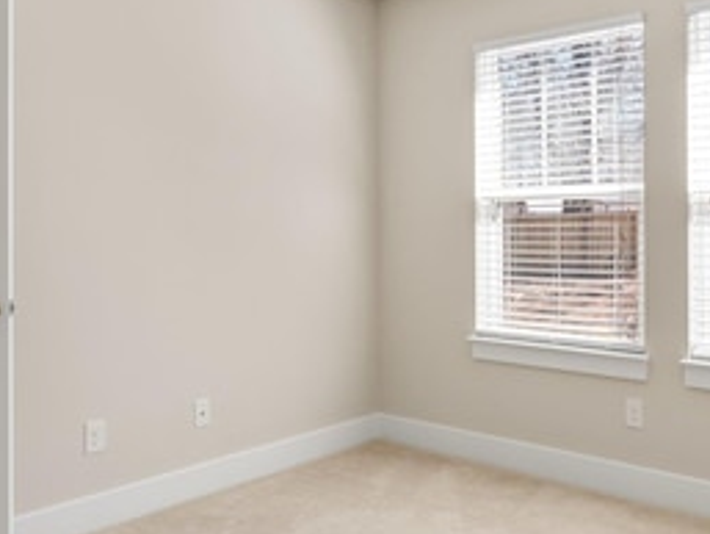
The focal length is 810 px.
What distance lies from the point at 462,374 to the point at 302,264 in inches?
41.2

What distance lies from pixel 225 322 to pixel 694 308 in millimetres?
2189

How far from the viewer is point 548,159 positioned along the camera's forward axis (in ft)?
13.1

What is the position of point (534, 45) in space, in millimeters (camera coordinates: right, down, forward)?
(912, -1118, 3986)

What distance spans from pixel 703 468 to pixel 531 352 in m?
0.96

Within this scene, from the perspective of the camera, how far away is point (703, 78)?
3383 mm

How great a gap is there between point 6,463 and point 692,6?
3251 mm

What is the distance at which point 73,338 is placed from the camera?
3468 millimetres

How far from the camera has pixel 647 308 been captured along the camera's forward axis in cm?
363

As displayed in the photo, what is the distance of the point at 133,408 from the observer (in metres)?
3.69

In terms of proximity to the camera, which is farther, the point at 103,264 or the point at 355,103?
the point at 355,103

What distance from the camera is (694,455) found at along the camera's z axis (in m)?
3.49

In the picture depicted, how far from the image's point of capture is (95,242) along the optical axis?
11.6 feet

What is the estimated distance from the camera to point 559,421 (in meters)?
3.97

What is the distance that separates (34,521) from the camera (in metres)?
3.33

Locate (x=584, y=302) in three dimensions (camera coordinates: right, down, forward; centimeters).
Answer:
(112, 17, 390)

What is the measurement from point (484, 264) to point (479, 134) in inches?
27.2

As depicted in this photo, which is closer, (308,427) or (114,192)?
(114,192)

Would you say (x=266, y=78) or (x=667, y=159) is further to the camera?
(x=266, y=78)

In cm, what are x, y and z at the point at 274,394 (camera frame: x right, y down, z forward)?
(-40, 65, 427)

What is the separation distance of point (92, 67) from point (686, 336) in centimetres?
280
